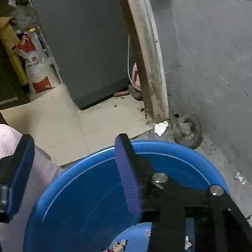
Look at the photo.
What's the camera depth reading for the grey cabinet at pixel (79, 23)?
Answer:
~0.876 m
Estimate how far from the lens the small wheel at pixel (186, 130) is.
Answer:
~0.827 m
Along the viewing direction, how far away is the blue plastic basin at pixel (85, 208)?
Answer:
~0.340 m
